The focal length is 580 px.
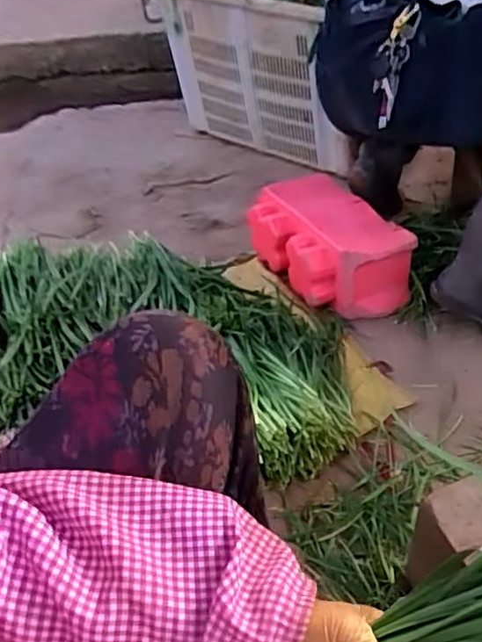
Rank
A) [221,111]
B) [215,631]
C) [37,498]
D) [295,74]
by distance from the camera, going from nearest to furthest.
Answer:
[215,631]
[37,498]
[295,74]
[221,111]

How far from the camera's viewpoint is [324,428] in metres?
0.80

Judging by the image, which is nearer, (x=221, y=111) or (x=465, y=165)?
(x=465, y=165)

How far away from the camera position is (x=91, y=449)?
1.294 feet

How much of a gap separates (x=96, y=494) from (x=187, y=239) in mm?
1089

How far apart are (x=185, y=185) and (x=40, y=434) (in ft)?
4.16

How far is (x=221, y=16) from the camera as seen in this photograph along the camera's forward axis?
59.75 inches

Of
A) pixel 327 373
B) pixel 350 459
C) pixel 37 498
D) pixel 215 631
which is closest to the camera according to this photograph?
pixel 215 631

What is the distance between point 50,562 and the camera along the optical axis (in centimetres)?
32.8

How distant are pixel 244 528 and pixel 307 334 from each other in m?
0.72

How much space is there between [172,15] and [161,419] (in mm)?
1431

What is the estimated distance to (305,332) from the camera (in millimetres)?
1086

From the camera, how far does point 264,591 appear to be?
0.33 metres

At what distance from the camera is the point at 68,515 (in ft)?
1.17

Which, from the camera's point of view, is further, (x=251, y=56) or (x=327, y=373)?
(x=251, y=56)

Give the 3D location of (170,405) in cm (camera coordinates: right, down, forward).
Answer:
(-4.6, 6.0, 40.2)

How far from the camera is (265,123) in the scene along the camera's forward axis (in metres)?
1.63

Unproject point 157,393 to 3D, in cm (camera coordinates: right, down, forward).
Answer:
(-5.4, 5.2, 40.1)

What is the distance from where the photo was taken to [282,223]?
3.905 ft

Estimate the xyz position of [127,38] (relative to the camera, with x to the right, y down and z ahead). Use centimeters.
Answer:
(-31.6, -82.5, 217.3)

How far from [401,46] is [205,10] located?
644 millimetres

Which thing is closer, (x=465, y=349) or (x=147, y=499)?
(x=147, y=499)

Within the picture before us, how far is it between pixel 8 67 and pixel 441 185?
1488 mm
